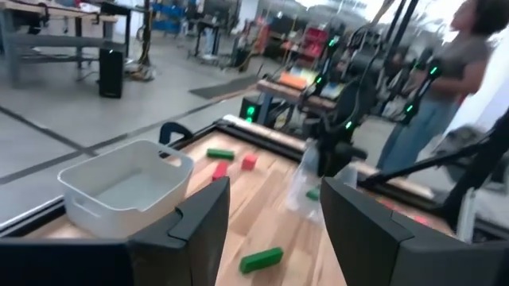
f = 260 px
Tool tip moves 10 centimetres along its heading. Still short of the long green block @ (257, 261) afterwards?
Yes.
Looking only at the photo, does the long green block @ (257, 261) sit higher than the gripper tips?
No.
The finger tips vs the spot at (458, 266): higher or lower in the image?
Higher.
